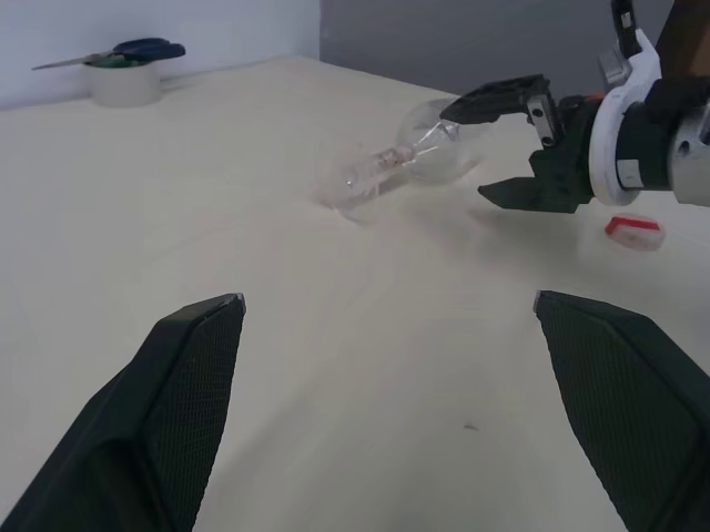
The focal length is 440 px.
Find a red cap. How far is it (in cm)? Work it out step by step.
Pixel: (632, 229)
Edges: (631, 249), (639, 216)
Apparent span = sqrt((639 - 631)**2 + (249 - 216)**2) = 34 px
Physical span ~ 2.6 cm
Depth = focal length * physical span / apparent span = 440 * 2.6 / 34 = 33.6 cm
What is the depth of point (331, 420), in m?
0.20
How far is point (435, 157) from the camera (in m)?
0.36
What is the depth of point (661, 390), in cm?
6.3
